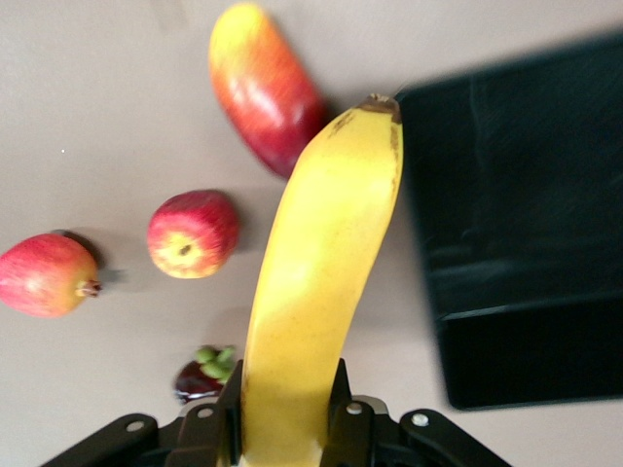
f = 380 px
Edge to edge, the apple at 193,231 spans 7.2cm.
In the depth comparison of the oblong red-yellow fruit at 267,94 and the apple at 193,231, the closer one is the oblong red-yellow fruit.
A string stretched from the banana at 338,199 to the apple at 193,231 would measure 20.4cm.
